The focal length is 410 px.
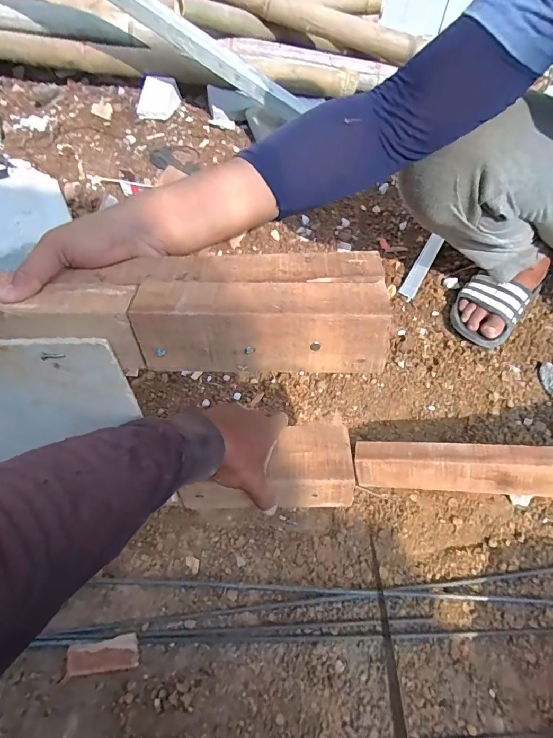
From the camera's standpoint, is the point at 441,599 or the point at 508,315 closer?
the point at 441,599

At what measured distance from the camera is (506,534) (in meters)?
0.59

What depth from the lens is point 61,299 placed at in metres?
0.30

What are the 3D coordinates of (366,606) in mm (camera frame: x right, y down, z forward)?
(118, 313, 541)

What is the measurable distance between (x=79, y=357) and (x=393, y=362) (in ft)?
1.80

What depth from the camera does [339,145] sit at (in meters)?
0.41

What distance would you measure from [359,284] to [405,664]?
0.49 metres

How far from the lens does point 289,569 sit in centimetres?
57.0

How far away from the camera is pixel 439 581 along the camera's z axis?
0.56 metres

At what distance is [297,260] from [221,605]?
46.0 centimetres

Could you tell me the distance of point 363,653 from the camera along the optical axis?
521mm

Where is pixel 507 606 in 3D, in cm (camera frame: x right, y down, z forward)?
(30.8, 31.7, 54.7)

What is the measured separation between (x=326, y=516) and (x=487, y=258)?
50.2 cm

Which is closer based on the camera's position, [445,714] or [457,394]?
[445,714]

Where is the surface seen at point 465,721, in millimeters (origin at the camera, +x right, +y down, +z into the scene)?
(225, 419, 488)

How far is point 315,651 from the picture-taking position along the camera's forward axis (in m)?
0.52

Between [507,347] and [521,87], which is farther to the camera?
[507,347]

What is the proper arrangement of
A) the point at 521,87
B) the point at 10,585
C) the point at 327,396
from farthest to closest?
the point at 327,396 → the point at 521,87 → the point at 10,585

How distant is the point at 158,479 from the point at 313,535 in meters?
0.36

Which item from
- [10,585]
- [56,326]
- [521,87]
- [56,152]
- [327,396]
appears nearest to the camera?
[10,585]

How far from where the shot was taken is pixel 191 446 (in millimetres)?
344

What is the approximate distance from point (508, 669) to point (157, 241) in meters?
0.64

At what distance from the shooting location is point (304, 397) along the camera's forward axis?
2.273 feet
